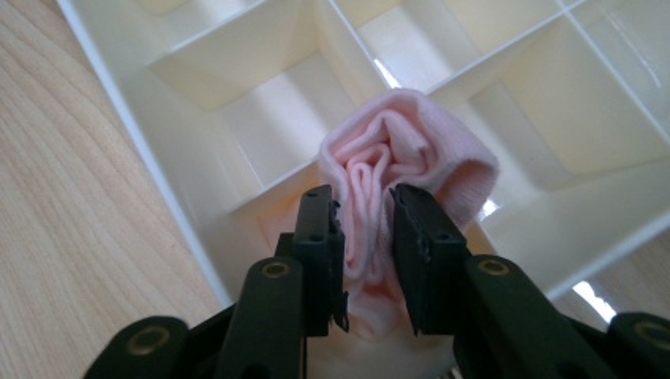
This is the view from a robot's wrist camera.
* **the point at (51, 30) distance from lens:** 171 millimetres.
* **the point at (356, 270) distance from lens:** 87 millimetres.
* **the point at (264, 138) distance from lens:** 157 millimetres.
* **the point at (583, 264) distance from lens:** 74 millimetres.
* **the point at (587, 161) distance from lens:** 137 millimetres.
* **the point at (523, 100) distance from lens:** 150 millimetres.
